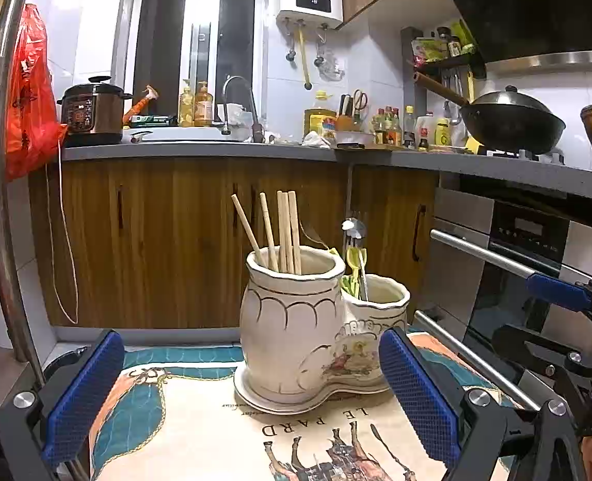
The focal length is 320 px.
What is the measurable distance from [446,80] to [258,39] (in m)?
1.06

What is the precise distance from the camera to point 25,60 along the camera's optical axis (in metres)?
0.54

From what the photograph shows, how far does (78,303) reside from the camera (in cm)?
99.3

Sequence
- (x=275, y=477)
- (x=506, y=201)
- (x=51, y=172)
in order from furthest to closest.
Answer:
1. (x=51, y=172)
2. (x=506, y=201)
3. (x=275, y=477)

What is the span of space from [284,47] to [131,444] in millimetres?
1794

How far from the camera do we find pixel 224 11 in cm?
149.8

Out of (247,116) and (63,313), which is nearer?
(63,313)

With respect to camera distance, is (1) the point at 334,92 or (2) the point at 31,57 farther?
(1) the point at 334,92

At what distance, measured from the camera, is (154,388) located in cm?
27.9

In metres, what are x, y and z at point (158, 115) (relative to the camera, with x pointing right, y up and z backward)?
(-0.723, 0.688, -1.513)

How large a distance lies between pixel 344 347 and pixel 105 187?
99.2cm

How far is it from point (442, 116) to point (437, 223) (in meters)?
0.86

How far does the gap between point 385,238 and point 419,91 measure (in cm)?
96.5

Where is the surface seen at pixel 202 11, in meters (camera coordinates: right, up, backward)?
(-0.492, 1.351, -1.451)

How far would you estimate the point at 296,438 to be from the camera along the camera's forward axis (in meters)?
0.25

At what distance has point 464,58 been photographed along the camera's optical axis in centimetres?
105.1

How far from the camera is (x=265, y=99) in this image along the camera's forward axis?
1.57 m

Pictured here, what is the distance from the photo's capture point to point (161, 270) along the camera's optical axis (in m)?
1.07

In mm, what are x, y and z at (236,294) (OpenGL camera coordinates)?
(-225, -207, -1182)

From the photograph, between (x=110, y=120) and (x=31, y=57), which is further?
(x=110, y=120)

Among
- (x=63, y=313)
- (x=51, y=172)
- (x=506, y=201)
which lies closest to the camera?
(x=506, y=201)

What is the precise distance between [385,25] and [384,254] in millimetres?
1273

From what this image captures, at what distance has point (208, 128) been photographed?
4.923 ft
